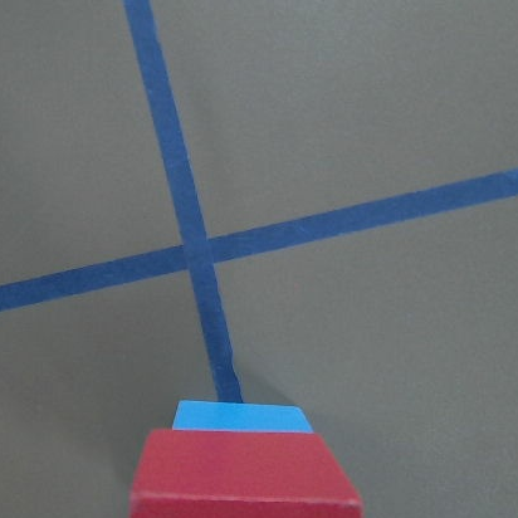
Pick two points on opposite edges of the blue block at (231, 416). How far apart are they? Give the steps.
Actual span ≈ 4.8 cm
Edge pixels: (177, 414), (307, 420)
Apparent span = √((307 - 177)² + (420 - 414)²) = 130 px
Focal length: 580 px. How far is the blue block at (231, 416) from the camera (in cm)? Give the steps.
Distance = focal length × actual span / apparent span = 580 × 4.8 / 130 = 21.4 cm
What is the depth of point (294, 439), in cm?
16.5
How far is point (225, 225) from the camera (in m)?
0.230
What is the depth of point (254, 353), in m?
0.232
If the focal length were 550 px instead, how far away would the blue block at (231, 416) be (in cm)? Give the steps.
Distance = focal length × actual span / apparent span = 550 × 4.8 / 130 = 20.3 cm
